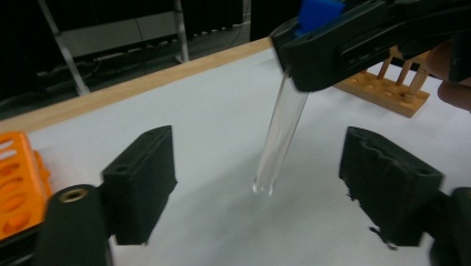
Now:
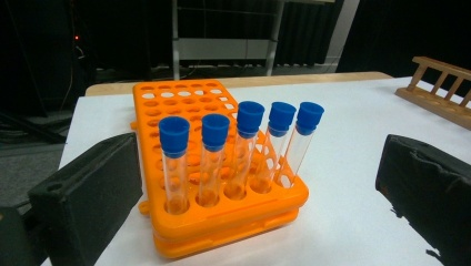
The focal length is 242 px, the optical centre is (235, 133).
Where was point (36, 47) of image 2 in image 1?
out of view
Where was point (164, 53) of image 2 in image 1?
[56, 52]
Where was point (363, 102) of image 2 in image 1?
[247, 88]
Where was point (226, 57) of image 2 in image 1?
[130, 41]
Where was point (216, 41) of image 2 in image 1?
[111, 26]
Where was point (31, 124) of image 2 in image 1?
out of view
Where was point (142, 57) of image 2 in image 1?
[21, 65]
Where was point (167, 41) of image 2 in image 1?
[53, 37]
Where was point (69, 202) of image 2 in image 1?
on the gripper
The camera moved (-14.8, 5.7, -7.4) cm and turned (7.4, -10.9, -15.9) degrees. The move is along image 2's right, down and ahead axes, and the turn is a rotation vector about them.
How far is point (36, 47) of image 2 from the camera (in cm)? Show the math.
Match in image 1: out of view, so can't triangulate
Estimated depth ≈ 108.1 cm
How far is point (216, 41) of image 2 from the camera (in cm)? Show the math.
Match in image 1: (111, 26)
Lens distortion: small
Without the rotation = (111, 26) rotated by (-7.4, 10.9, 15.9) degrees = (194, 46)
Shift in x = 194 - 216 = -22 px
Pixels from centre = 194 - 235 = -41 px
Depth = (focal length * move right - pixels from centre * move ahead) / shift = (242 * (-14.8) - (-41) * (-7.4)) / (-22) = (-3581.6 - 303.4) / (-22) = -3885 / (-22) = 176.6 cm
